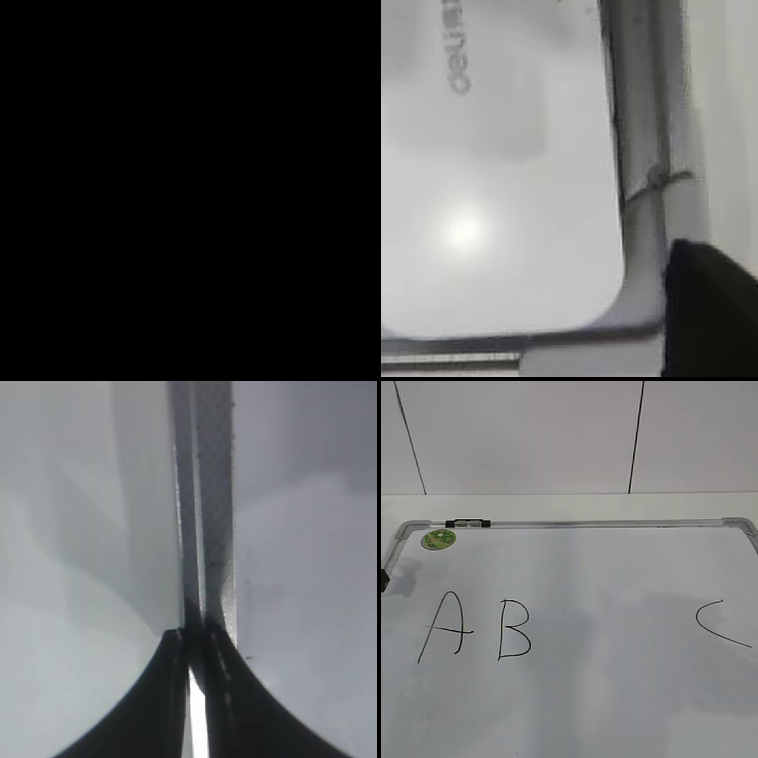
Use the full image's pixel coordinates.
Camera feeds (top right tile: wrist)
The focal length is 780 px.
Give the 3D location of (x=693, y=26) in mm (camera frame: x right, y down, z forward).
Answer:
(31, -41, 204)

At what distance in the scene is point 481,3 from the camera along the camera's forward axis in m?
0.162

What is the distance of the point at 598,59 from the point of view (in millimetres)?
164

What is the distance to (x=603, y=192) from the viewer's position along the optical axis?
171 mm

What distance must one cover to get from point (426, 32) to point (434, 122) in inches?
0.76

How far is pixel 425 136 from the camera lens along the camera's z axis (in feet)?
0.549

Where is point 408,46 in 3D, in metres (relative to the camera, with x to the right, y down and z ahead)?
(-0.034, -0.030, 0.163)

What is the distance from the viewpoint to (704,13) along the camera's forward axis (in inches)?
8.01

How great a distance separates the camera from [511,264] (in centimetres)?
17.6

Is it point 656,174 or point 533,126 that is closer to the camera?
point 533,126

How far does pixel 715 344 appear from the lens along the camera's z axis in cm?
10.4

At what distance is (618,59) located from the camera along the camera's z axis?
19.4 cm

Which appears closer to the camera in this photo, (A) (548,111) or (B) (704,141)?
(A) (548,111)

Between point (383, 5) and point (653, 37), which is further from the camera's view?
point (653, 37)

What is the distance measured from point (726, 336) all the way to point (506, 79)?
82 mm

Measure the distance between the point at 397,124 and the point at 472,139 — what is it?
0.055 ft

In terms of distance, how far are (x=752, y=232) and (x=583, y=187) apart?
0.206ft
